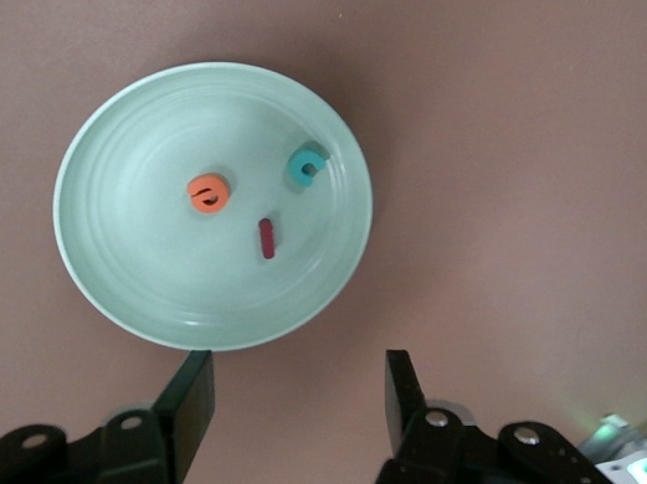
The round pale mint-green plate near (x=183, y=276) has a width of 7.7 in.
